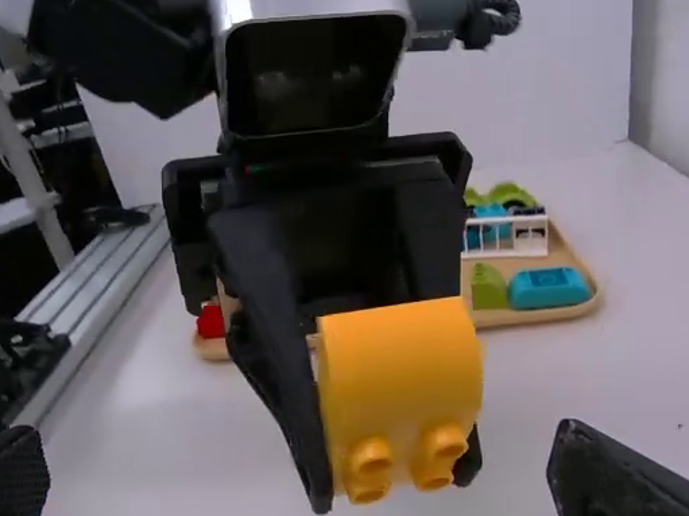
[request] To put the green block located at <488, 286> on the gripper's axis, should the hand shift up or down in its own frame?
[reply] down
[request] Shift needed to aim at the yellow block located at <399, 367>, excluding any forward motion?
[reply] 2.2 centimeters to the right, then 0.4 centimeters up
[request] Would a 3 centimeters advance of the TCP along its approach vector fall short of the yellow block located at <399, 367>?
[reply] no
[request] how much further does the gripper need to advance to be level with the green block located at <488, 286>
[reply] 34.4 centimeters
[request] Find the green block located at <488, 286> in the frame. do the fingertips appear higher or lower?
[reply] lower
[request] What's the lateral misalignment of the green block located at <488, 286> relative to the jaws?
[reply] 17.3 centimeters to the right
